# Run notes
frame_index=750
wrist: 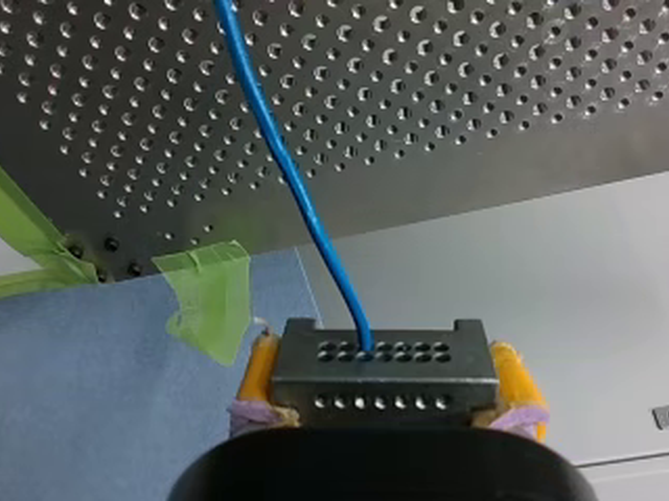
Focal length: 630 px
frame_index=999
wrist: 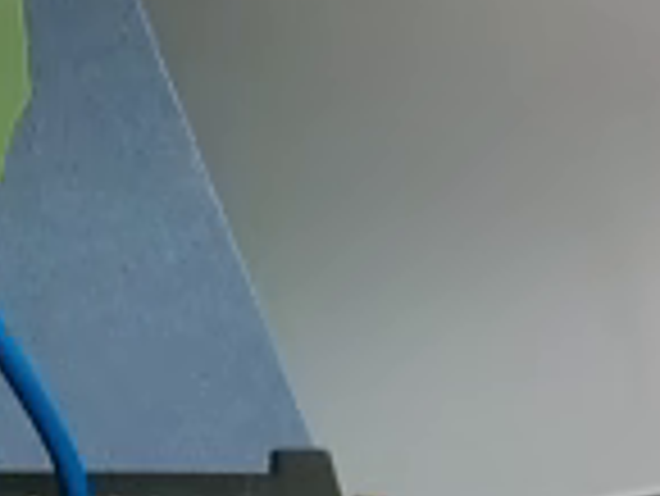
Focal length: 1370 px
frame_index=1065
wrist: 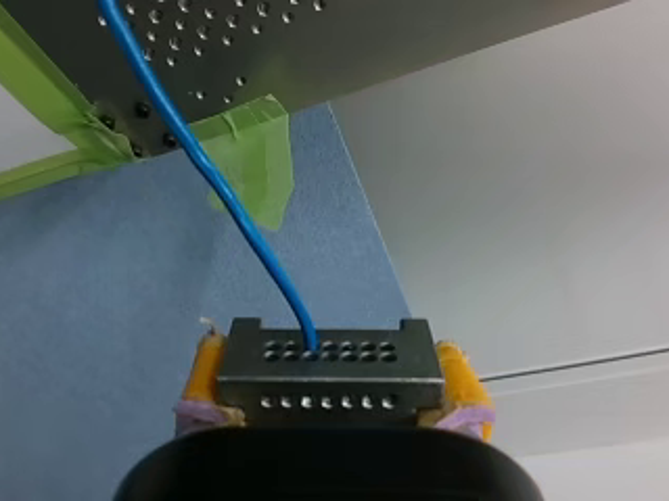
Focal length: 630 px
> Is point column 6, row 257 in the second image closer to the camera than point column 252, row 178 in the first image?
no
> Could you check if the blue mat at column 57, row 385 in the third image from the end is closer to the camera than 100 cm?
yes
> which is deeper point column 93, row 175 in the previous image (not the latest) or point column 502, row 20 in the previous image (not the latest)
point column 502, row 20 in the previous image (not the latest)
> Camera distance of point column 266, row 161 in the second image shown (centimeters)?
around 79 cm
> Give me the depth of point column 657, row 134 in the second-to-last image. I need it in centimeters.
around 80 cm
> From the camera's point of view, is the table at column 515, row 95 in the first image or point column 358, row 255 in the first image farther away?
point column 358, row 255 in the first image
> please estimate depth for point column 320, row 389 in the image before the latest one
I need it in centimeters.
around 80 cm
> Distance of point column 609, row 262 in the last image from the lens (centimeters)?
around 75 cm
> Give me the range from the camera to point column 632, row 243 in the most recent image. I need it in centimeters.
around 75 cm
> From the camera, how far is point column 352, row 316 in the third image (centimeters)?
around 69 cm
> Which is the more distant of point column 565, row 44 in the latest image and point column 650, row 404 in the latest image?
point column 650, row 404 in the latest image
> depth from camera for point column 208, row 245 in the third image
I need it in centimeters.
around 63 cm
